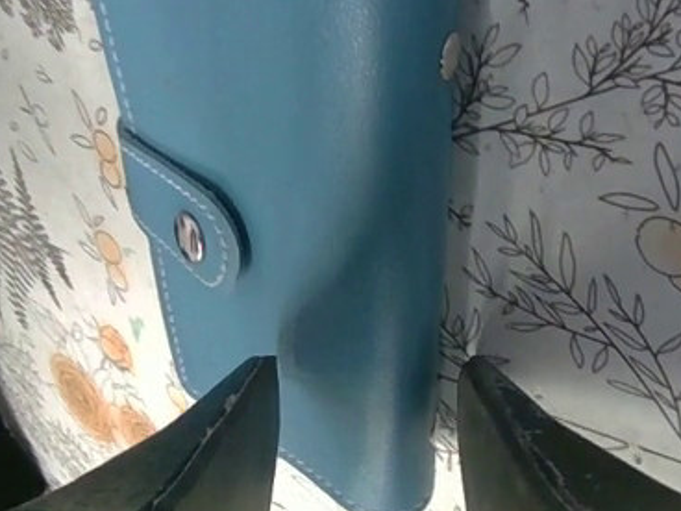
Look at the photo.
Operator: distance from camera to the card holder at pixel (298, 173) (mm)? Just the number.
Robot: 130
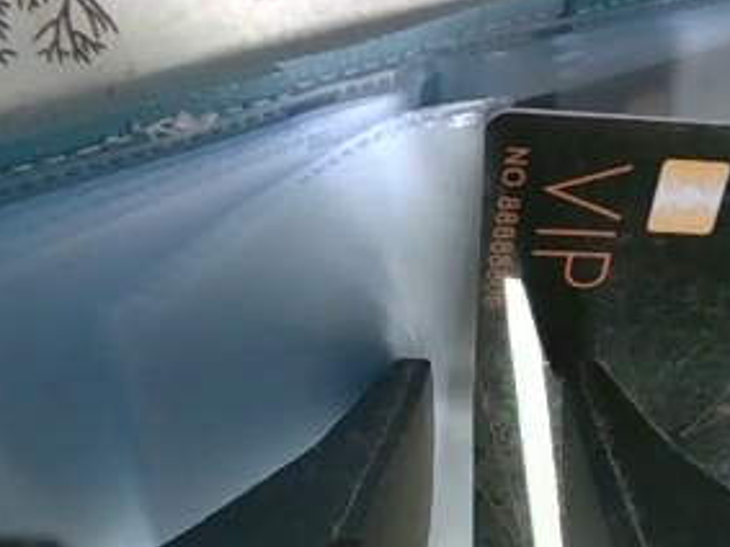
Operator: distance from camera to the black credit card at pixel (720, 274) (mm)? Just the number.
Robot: 141
